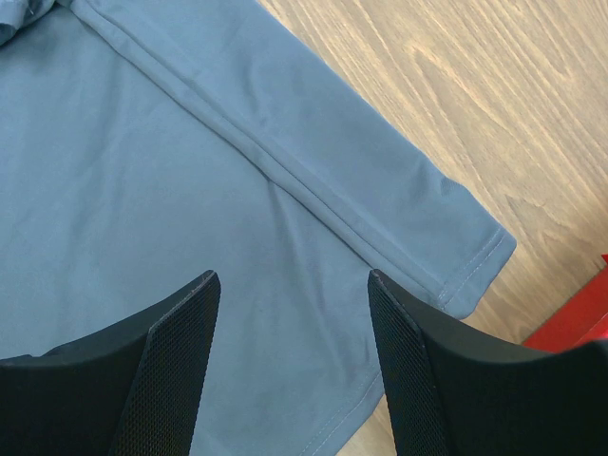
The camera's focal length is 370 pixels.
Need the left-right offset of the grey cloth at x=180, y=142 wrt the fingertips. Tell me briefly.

About 8.2 centimeters to the left.

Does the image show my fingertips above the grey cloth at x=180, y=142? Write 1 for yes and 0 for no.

0.

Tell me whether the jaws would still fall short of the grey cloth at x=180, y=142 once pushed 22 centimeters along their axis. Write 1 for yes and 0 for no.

0

